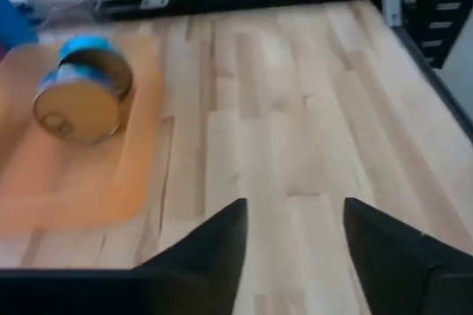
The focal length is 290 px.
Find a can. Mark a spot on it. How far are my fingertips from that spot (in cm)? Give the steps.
Where the fingertips would meet: pixel (297, 208), depth ~ 11.0 cm
Can: pixel (75, 103), depth ~ 32.0 cm
Ahead = object depth - fingertip depth = 32.0 - 11.0 = 21.0 cm
Right of the fingertips ~ -23.1 cm
Down from the fingertips ~ -8.2 cm
Total distance = sqrt(ahead**2 + right**2 + down**2) = sqrt(21.0**2 + (-23.1)**2 + (-8.2)**2) = 32.3 cm
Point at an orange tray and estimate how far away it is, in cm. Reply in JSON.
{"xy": [63, 185], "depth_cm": 32.1}
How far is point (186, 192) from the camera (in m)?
0.31
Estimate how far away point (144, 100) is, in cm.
33.3
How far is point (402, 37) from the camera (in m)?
0.48
